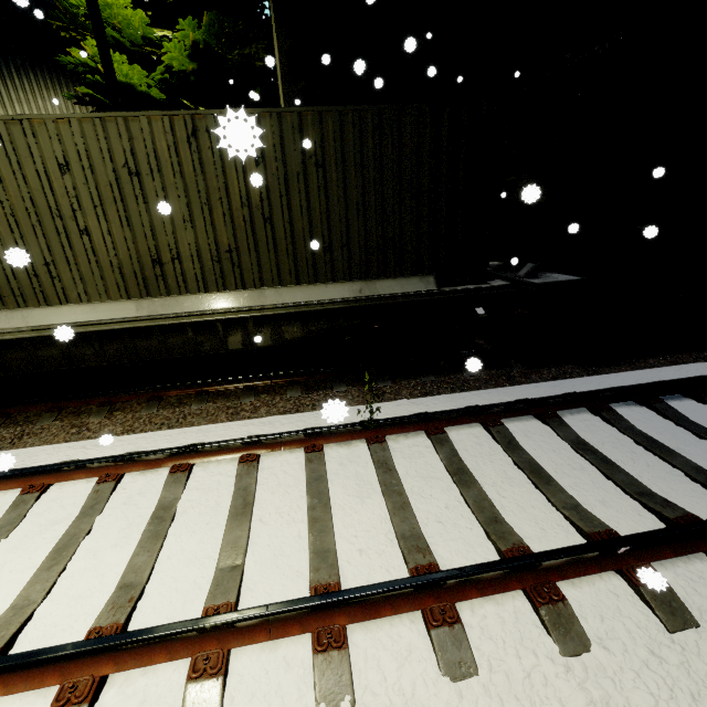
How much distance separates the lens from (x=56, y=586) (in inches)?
113

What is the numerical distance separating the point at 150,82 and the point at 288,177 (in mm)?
7072

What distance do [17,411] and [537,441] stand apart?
25.7 ft

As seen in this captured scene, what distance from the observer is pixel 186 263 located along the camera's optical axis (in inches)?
208

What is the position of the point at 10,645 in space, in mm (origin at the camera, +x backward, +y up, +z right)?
(-2439, -2016, -2367)

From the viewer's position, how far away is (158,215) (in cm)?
503

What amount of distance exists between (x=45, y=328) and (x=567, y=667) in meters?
6.82

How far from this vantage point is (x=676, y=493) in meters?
3.39

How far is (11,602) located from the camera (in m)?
2.75

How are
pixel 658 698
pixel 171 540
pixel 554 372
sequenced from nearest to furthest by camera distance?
pixel 658 698, pixel 171 540, pixel 554 372

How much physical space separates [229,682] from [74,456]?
12.7ft

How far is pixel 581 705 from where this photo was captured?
6.52ft

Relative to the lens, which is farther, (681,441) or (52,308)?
(52,308)

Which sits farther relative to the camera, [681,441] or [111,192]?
[111,192]

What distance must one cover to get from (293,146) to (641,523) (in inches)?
230

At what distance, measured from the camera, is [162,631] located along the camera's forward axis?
2.24m

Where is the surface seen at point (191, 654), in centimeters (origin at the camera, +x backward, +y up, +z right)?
(-226, -192, -103)

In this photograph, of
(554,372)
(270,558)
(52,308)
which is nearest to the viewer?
(270,558)

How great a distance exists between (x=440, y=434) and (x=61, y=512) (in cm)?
416

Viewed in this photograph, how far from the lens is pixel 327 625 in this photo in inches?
93.0

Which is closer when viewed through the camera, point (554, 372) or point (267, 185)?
point (267, 185)

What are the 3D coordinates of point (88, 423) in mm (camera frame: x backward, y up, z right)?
(-5461, -1084, -4087)

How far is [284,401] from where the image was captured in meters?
5.77
